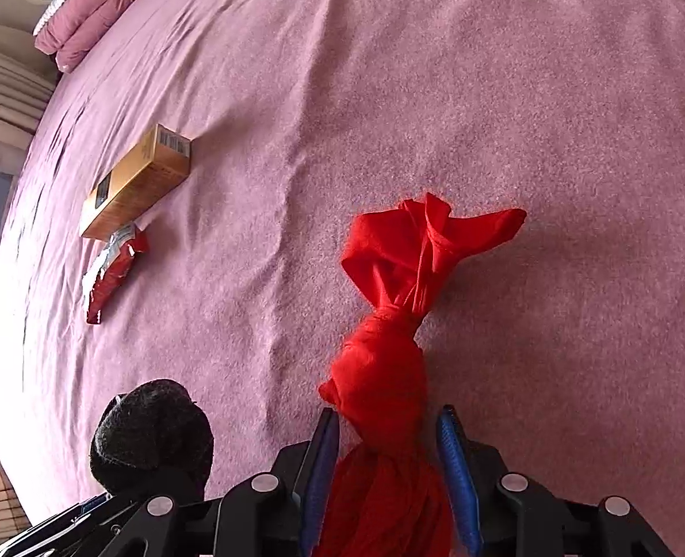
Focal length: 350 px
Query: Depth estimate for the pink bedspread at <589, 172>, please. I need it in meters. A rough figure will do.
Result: Around 0.12 meters.
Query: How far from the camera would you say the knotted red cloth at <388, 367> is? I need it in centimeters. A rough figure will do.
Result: 11 centimeters or so.
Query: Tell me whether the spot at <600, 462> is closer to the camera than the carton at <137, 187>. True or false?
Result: true
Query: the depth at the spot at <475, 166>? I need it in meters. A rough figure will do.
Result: Roughly 0.14 meters.
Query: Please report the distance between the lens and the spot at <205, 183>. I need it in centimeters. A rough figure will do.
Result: Close to 22 centimeters.
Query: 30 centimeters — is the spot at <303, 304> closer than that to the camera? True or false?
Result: true
